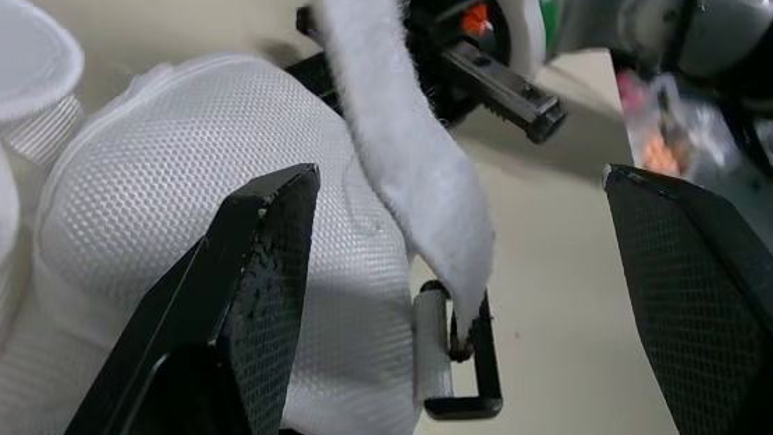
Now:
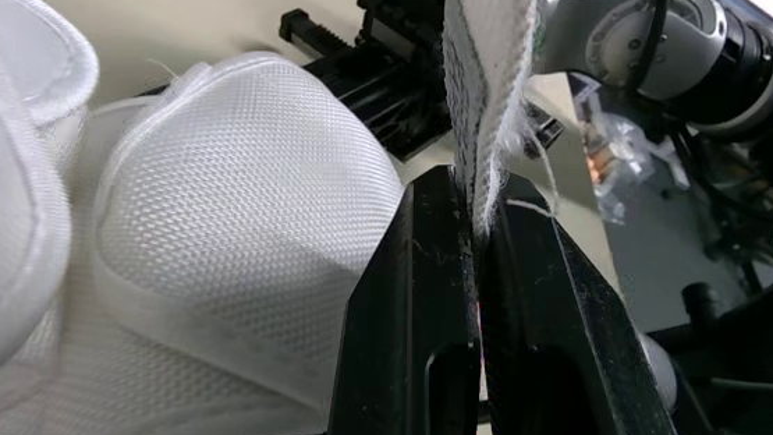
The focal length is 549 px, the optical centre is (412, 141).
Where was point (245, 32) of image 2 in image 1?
[263, 30]
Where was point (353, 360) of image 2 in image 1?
on the gripper
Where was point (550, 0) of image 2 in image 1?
out of view
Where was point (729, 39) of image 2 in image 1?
out of view
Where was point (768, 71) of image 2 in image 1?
out of view
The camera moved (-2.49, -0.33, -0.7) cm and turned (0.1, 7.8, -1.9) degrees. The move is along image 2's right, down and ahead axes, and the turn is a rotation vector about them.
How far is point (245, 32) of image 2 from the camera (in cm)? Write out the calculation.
Match in image 1: (263, 30)
Lens distortion: small
With the camera's turn undone = (263, 30) rotated by (-0.1, -7.8, 1.9) degrees = (183, 19)
Parallax in x = 183 − 245 = -62 px
Pixels from centre = 183 − 412 = -229 px
Depth = (focal length × move right − pixels from centre × move ahead) ÷ parallax = (549 × (-2.49) − (-229) × (-0.7)) ÷ (-62) = (-1367.01 − 160.3) ÷ (-62) = -1527.31 ÷ (-62) = 24.6 cm
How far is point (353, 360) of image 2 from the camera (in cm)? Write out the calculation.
Match in image 1: it moves with the camera, so can't triangulate
Depth by eye ≈ 5.8 cm
